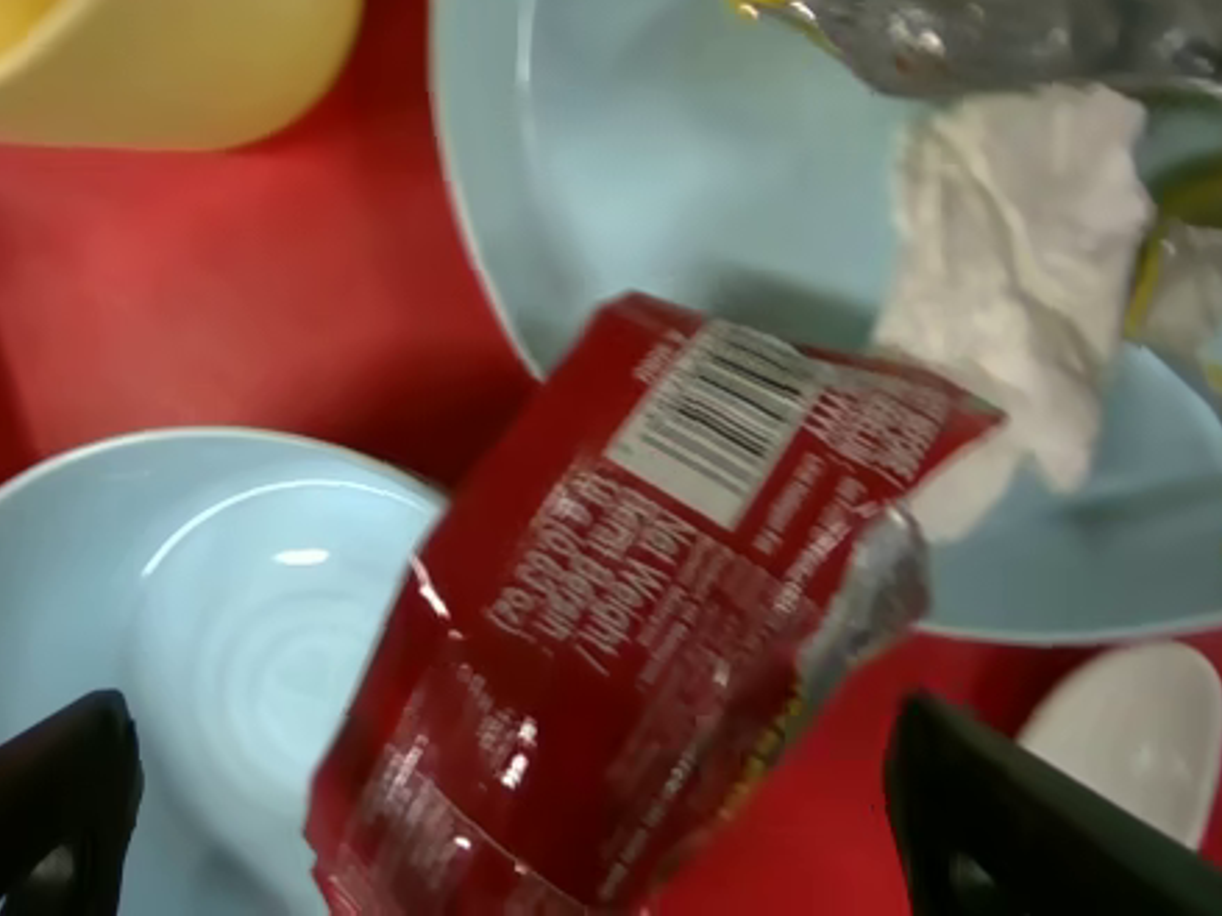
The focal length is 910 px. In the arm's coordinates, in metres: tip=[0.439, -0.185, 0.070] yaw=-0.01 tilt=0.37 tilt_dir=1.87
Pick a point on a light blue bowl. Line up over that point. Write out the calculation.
Light blue bowl: at (157, 641)
Where the gripper would land: (520, 704)
Gap right in the picture ≈ -0.079 m
Gap up in the picture ≈ -0.019 m (as if seen from straight overhead; perspective puts the point's pixel above the landing spot)
Picture right, in the arm's axes = (cos(yaw), sin(yaw)) = (cos(-0.01), sin(-0.01)) = (1.000, -0.010)
Picture up, in the arm's axes = (-sin(yaw), cos(yaw)) = (0.010, 1.000)
Move = gap right × picture right + gap up × picture up = -0.079 × (1.000, -0.010) + (-0.019) × (0.010, 1.000) = (-0.079, -0.018) m
Goal = tip + move = (0.439, -0.185) + (-0.079, -0.018) = (0.360, -0.203) m
Distance to move = √((-0.079)² + (-0.018)²) = 0.081 m
Lined up to begin with (within 0.02 m)? 0.081 ≥ 0.02, so no
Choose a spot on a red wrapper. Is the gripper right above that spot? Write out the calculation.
Red wrapper: at (658, 608)
Where the gripper would land: (520, 704)
Gap right in the picture ≈ 0.015 m
Gap up in the picture ≈ 0.012 m
Picture right, in the arm's axes = (cos(yaw), sin(yaw)) = (cos(-0.01), sin(-0.01)) = (1.000, -0.010)
Picture up, in the arm's axes = (-sin(yaw), cos(yaw)) = (0.010, 1.000)
Move = gap right × picture right + gap up × picture up = 0.015 × (1.000, -0.010) + 0.012 × (0.010, 1.000) = (0.015, 0.012) m
Goal = tip + move = (0.439, -0.185) + (0.015, 0.012) = (0.454, -0.173) m
Distance to move = √(0.015² + 0.012²) = 0.019 m
Lined up (within 0.02 m)? 0.019 < 0.02, so yes
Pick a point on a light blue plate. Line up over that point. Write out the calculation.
Light blue plate: at (630, 140)
Where the gripper would land: (520, 704)
Gap right in the picture ≈ 0.011 m
Gap up in the picture ≈ 0.075 m
Picture right, in the arm's axes = (cos(yaw), sin(yaw)) = (cos(-0.01), sin(-0.01)) = (1.000, -0.010)
Picture up, in the arm's axes = (-sin(yaw), cos(yaw)) = (0.010, 1.000)
Move = gap right × picture right + gap up × picture up = 0.011 × (1.000, -0.010) + 0.075 × (0.010, 1.000) = (0.012, 0.075) m
Goal = tip + move = (0.439, -0.185) + (0.012, 0.075) = (0.451, -0.110) m
Distance to move = √(0.012² + 0.075²) = 0.076 m
Lined up to begin with (within 0.02 m)? 0.076 ≥ 0.02, so no
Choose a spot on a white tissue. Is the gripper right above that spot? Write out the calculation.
White tissue: at (1020, 221)
Where the gripper would land: (520, 704)
Gap right in the picture ≈ 0.058 m
Gap up in the picture ≈ 0.057 m
Picture right, in the arm's axes = (cos(yaw), sin(yaw)) = (cos(-0.01), sin(-0.01)) = (1.000, -0.010)
Picture up, in the arm's axes = (-sin(yaw), cos(yaw)) = (0.010, 1.000)
Move = gap right × picture right + gap up × picture up = 0.058 × (1.000, -0.010) + 0.057 × (0.010, 1.000) = (0.059, 0.056) m
Goal = tip + move = (0.439, -0.185) + (0.059, 0.056) = (0.498, -0.129) m
Distance to move = √(0.059² + 0.056²) = 0.081 m
Lined up (within 0.02 m)? 0.081 ≥ 0.02, so no
